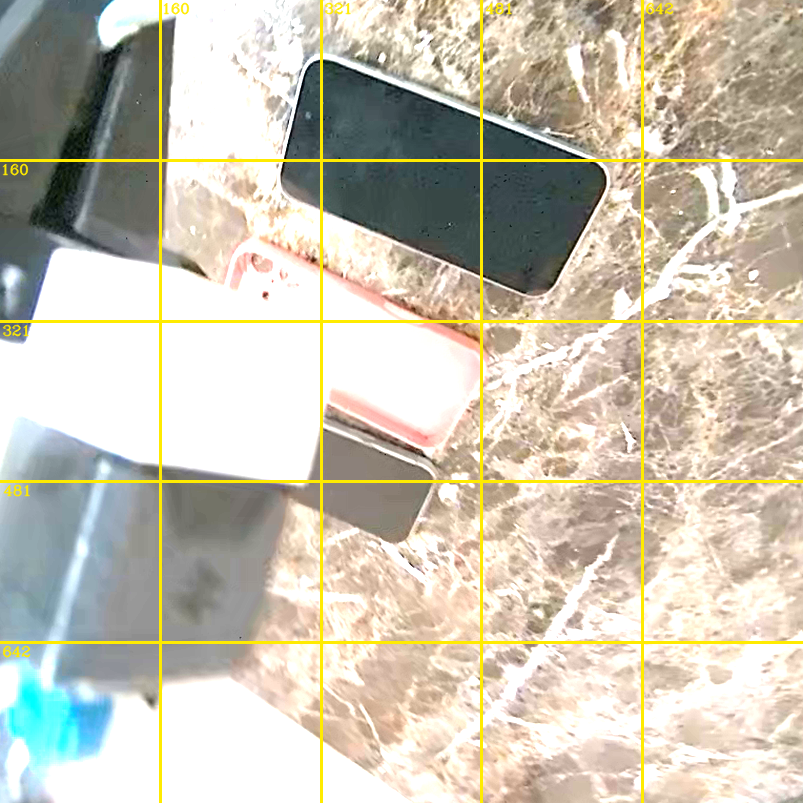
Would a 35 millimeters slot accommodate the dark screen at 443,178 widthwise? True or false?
false

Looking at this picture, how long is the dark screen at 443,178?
about 148 millimeters

